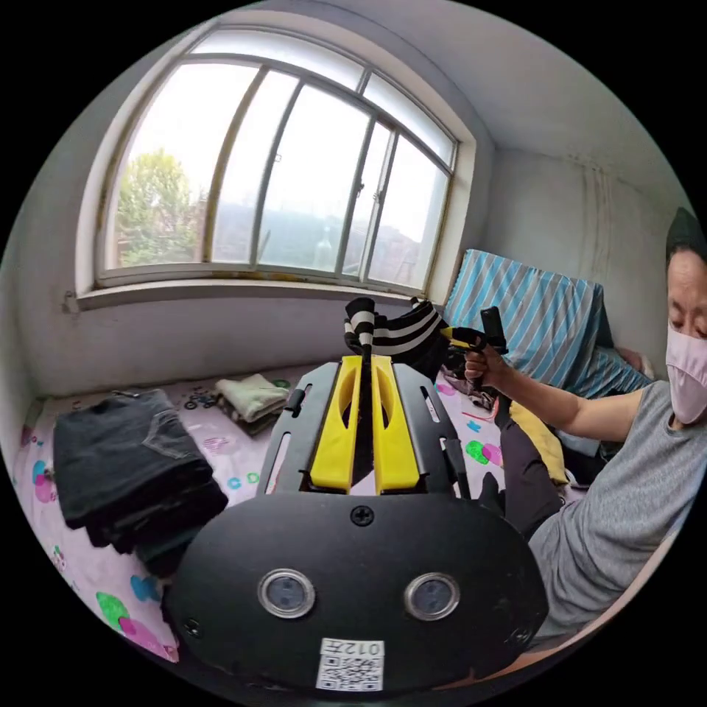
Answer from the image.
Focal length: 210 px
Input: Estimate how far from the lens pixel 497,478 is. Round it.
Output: I'd estimate 27 in.
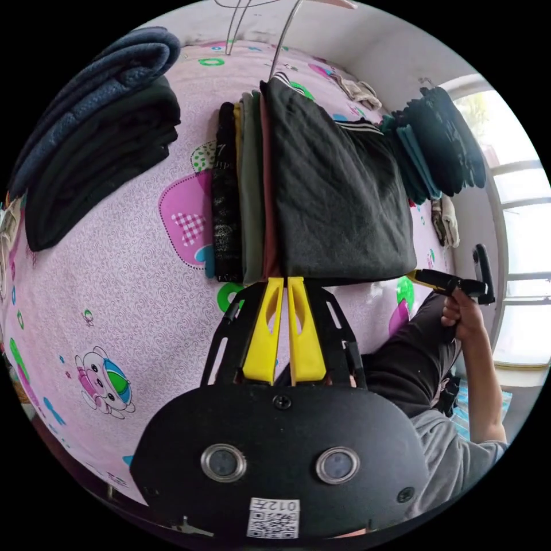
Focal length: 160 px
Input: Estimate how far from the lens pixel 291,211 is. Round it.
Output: I'd estimate 6 in.
